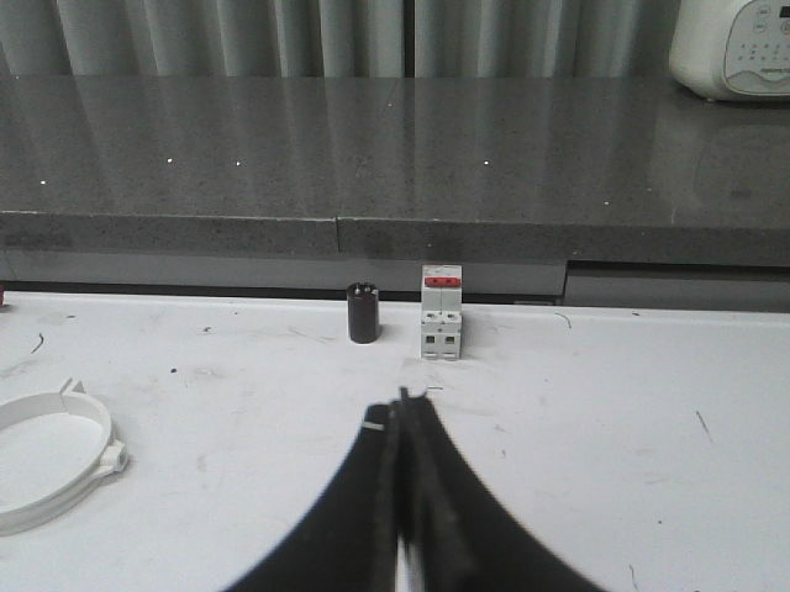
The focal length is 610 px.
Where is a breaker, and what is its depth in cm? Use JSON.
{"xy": [440, 333], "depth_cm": 53.2}
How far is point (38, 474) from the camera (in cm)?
44.5
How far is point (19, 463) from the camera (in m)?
0.46
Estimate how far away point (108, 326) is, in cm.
60.6
